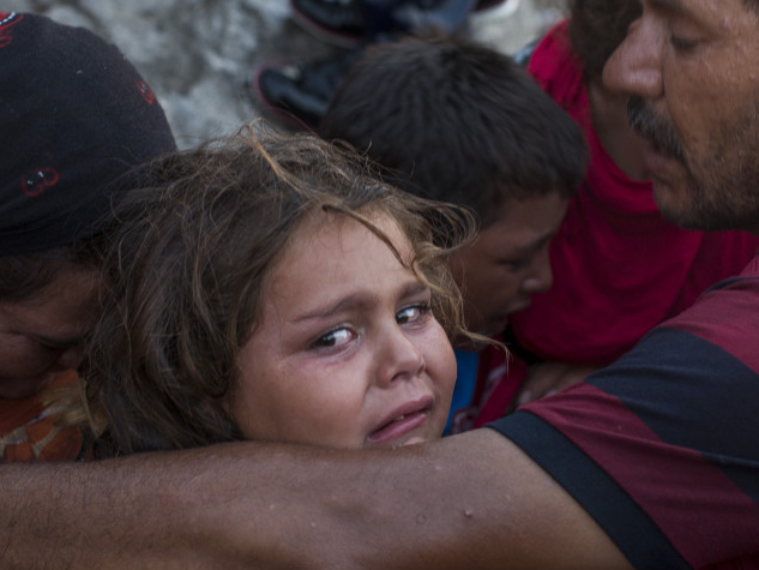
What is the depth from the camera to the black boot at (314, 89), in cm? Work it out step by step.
Opposite edges: (253, 76), (362, 54)
Real span across the line of sight ≈ 12.5 cm
Apparent span = √((362 − 253)² + (76 − 54)²) = 111 px
Focal length ≈ 2040 px
Depth = focal length × real span / apparent span = 2040 × 12.5 / 111 = 229.7 cm
